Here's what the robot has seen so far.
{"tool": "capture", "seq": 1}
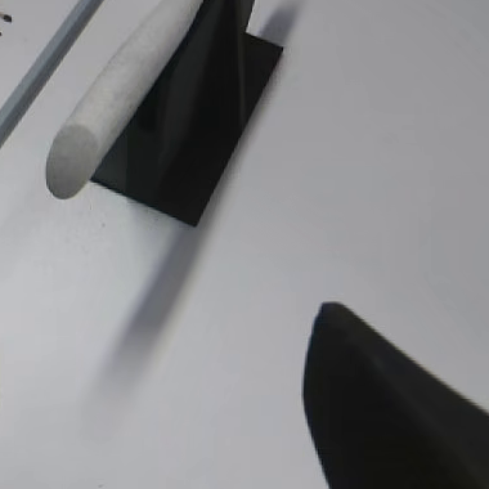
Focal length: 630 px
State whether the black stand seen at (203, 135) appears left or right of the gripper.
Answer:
Right
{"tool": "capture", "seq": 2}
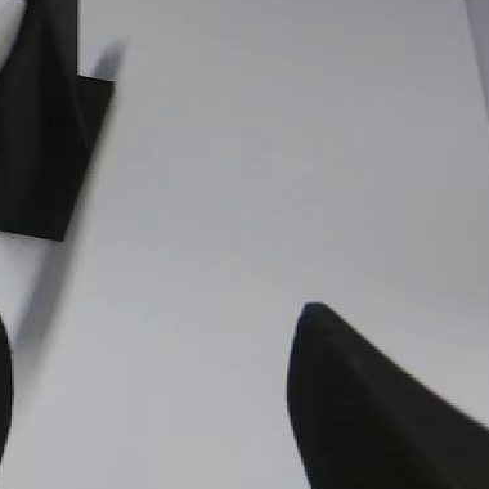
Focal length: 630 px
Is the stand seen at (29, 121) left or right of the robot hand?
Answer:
Left
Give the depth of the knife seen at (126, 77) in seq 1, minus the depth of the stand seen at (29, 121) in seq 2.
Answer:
-13.3 cm
